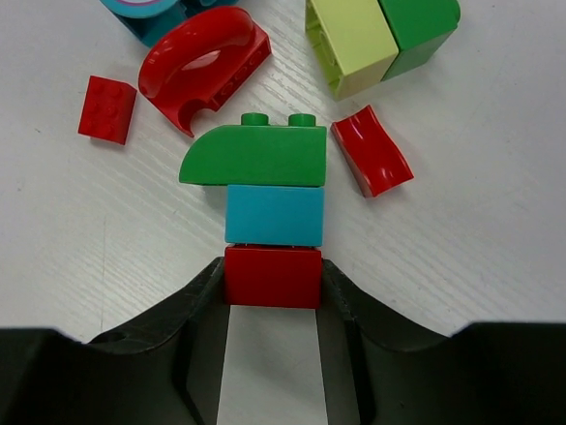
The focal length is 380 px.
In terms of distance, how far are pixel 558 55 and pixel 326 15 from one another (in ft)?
0.31

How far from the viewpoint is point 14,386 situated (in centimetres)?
3.2

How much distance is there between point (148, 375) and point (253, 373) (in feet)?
0.36

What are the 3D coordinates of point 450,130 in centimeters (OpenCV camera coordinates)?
(6.5, -3.2, 15.0)

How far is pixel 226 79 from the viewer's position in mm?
139

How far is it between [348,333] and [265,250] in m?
0.05

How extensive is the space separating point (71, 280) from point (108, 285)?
0.055ft

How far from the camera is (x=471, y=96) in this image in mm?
149

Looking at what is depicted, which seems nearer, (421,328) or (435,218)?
(421,328)

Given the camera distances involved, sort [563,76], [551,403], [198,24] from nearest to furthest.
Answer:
1. [551,403]
2. [198,24]
3. [563,76]

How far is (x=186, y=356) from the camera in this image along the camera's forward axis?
7.7 centimetres

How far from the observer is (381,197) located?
15.2 cm

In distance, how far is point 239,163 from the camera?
12.1 centimetres

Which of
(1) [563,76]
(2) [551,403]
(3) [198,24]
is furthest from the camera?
(1) [563,76]

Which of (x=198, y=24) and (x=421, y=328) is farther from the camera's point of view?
(x=198, y=24)

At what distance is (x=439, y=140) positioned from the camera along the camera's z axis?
15.0cm

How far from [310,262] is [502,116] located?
0.10 meters

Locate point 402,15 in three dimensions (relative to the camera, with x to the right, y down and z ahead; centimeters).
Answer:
(3.7, -6.2, 12.0)

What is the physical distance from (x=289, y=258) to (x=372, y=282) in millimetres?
47

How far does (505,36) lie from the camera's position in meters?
0.15

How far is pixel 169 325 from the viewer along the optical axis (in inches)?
3.25

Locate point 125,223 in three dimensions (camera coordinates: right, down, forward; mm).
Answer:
(-66, 4, 156)

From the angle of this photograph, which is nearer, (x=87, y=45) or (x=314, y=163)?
(x=314, y=163)
